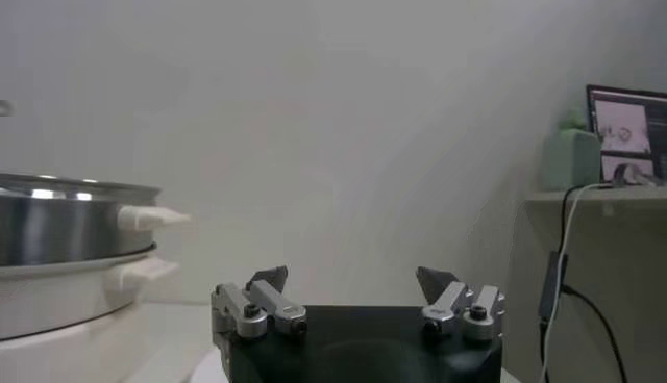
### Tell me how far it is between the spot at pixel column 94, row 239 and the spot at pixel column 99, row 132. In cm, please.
45.6 cm.

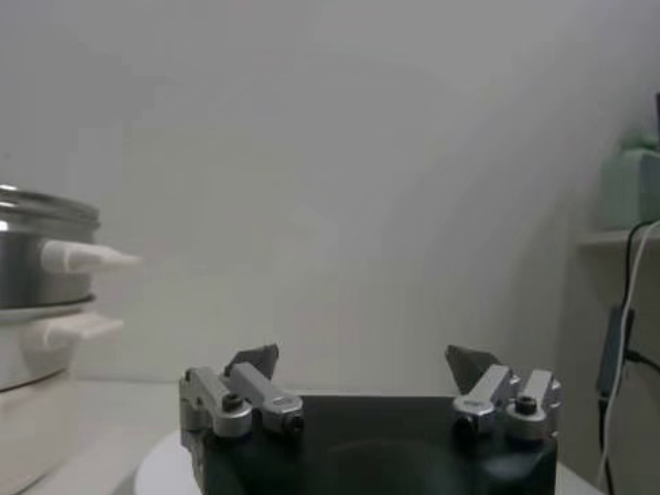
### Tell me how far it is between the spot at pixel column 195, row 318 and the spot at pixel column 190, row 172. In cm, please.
22.9 cm.

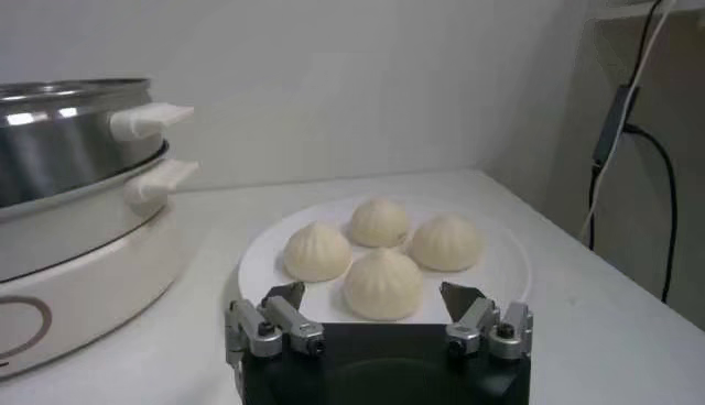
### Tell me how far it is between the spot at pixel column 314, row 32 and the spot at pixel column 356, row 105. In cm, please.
14.6 cm.

